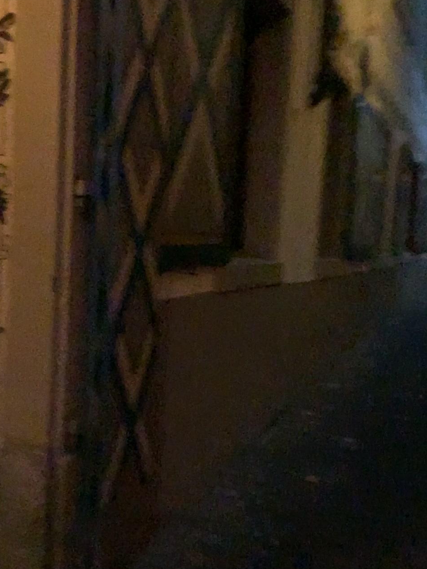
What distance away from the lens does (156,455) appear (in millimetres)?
2763

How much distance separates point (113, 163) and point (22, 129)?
0.29 m

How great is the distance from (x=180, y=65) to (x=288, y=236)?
2.11m

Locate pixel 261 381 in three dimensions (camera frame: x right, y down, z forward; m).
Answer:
(0.28, 0.58, 4.27)

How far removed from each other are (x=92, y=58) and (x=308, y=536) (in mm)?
2105

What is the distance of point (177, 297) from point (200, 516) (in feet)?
3.22

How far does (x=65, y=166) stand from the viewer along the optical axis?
2.16 m

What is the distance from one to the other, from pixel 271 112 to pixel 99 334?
2.59 metres

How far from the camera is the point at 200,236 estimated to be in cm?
316

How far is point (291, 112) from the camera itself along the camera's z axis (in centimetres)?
445

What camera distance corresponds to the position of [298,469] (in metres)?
3.77

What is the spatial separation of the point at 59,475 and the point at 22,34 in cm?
137

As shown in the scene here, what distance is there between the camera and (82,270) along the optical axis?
2.22 meters

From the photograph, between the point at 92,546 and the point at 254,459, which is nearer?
the point at 92,546

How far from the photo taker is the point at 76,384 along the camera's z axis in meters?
2.26

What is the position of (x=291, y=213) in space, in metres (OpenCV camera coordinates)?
(0.51, -0.46, 4.64)

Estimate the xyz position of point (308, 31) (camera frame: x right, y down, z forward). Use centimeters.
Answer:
(60, -160, 450)

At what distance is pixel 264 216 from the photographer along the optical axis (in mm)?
4510

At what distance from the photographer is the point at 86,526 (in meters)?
2.29
